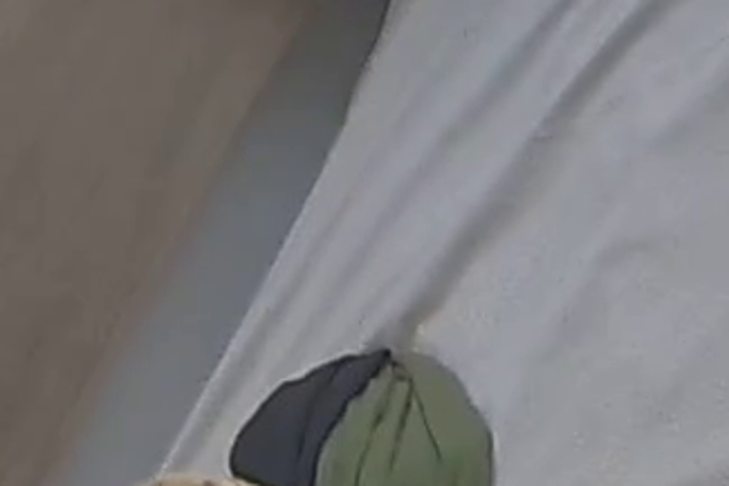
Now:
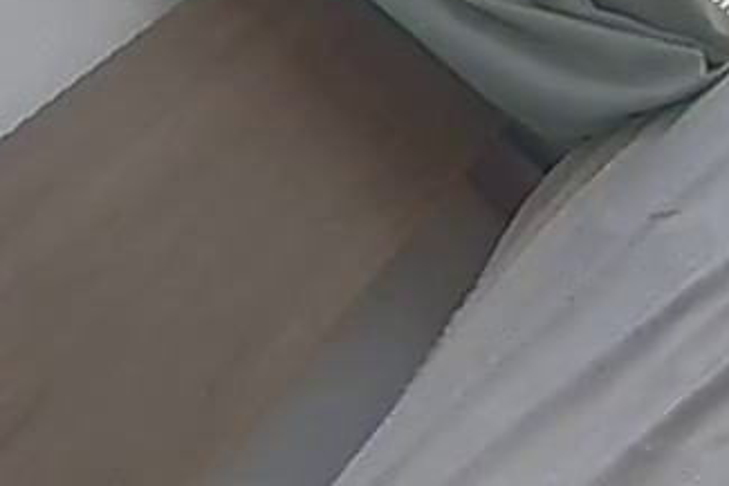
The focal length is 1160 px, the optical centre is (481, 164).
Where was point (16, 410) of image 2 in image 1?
out of view
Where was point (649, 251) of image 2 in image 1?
out of view
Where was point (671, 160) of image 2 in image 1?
out of view
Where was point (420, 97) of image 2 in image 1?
out of view
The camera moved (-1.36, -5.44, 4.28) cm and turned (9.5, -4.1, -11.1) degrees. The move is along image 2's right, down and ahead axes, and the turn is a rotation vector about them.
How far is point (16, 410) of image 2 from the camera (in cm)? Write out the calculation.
In image 1: out of view, so can't triangulate
Depth ~ 104.8 cm
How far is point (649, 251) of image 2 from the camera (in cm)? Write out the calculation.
In image 1: out of view, so can't triangulate
Depth ~ 99.0 cm
